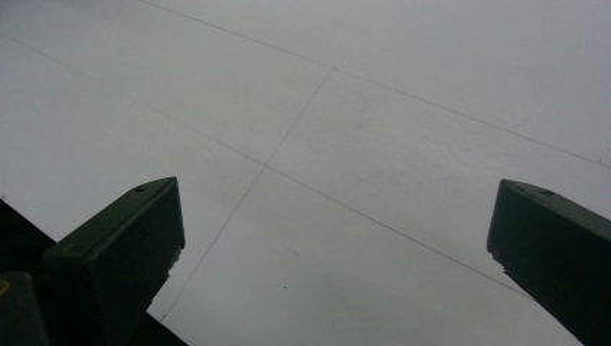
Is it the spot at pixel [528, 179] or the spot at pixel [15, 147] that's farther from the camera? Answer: the spot at pixel [15, 147]
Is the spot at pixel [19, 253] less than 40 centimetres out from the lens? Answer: yes
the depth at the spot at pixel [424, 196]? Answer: 18.8 centimetres
